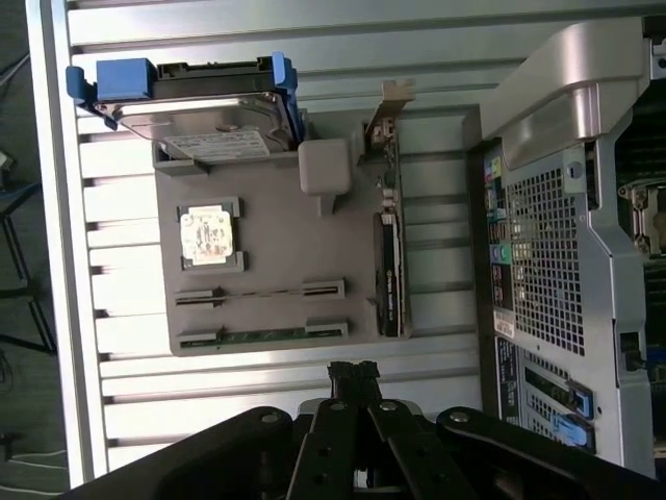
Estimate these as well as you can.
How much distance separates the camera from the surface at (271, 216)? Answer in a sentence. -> The distance between the lens and the surface at (271, 216) is 36.1 cm.
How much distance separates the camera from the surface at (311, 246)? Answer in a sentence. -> The distance between the lens and the surface at (311, 246) is 36.2 cm.
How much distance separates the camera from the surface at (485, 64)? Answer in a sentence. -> The distance between the lens and the surface at (485, 64) is 37.1 cm.
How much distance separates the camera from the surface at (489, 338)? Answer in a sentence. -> The distance between the lens and the surface at (489, 338) is 35.8 cm.
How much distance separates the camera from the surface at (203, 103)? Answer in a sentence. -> The distance between the lens and the surface at (203, 103) is 21.8 cm.
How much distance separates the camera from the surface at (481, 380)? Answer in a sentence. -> The distance between the lens and the surface at (481, 380) is 36.1 cm.
